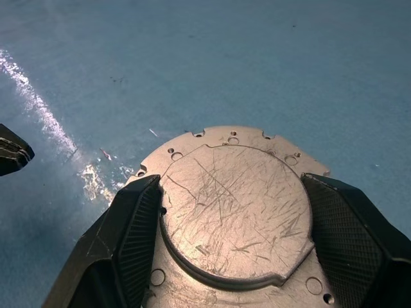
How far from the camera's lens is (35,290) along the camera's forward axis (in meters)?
0.124

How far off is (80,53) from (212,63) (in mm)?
144

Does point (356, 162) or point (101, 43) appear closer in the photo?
point (356, 162)

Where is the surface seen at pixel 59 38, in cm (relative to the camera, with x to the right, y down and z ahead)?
(-16.5, -13.5, 28.8)

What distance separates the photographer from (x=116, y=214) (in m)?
0.072

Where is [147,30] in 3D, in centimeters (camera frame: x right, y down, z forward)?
(-6.3, -14.4, 28.6)

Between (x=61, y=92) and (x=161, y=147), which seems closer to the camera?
(x=161, y=147)

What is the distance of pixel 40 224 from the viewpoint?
146 mm

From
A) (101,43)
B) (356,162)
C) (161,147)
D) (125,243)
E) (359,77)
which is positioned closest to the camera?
(125,243)

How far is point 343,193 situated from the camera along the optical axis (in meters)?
0.077

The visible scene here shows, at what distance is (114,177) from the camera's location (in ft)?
0.536

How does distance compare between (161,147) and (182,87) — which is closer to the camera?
(161,147)

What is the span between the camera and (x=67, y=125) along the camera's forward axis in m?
0.196

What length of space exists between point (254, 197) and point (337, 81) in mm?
170

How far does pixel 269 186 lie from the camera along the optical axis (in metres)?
0.097

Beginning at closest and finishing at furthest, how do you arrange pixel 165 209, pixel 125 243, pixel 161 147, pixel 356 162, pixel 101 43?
pixel 125 243, pixel 165 209, pixel 161 147, pixel 356 162, pixel 101 43

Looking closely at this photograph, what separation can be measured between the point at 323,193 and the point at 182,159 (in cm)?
5.6

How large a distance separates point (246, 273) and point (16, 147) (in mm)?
91

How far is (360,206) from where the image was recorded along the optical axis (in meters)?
0.072

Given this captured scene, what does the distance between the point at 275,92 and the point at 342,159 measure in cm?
7.6

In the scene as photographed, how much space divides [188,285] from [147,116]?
0.467 ft

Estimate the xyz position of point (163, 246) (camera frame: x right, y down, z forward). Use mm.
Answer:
(-14, 32, 88)

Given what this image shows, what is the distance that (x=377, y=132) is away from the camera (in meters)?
0.175
